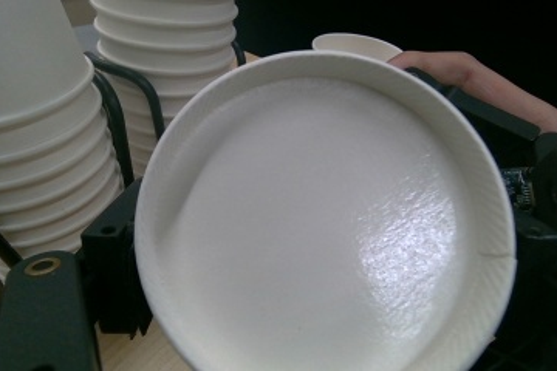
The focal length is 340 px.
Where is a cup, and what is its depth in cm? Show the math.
Pixel: (324, 224)
Edges: (136, 211), (511, 211)
Span in the image = 511 - 136 = 375 px
True span ≈ 8.0 cm
Distance = focal length * true span / span in the image = 340 * 8.0 / 375 = 7.3 cm
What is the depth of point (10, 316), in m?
0.056
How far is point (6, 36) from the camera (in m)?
0.119
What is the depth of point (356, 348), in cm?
7.1
